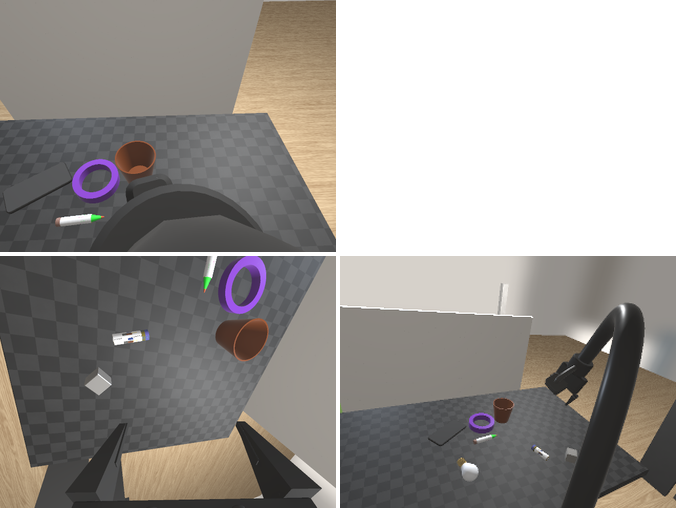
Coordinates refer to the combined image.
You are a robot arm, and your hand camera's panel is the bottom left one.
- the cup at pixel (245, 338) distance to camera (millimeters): 375
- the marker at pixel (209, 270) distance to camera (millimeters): 289
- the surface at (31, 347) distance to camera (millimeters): 263
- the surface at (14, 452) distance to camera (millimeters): 1239
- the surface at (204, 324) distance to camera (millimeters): 358
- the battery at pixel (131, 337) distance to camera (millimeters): 292
